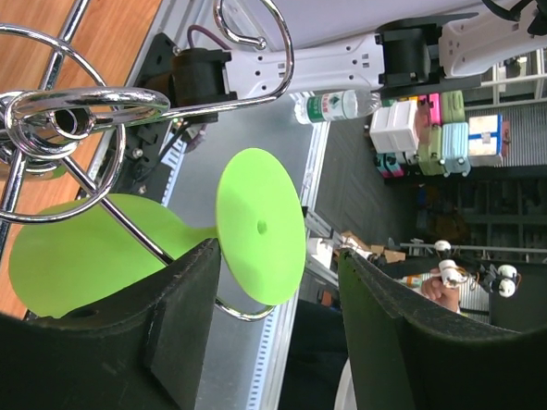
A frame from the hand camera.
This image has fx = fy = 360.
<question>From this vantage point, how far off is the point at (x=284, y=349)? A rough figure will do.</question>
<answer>roughly 0.8 metres</answer>
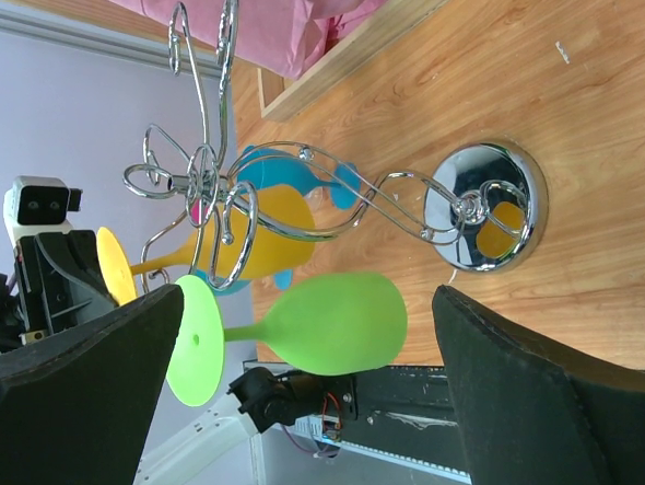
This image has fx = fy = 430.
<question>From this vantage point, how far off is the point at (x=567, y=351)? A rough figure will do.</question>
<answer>roughly 0.1 metres</answer>
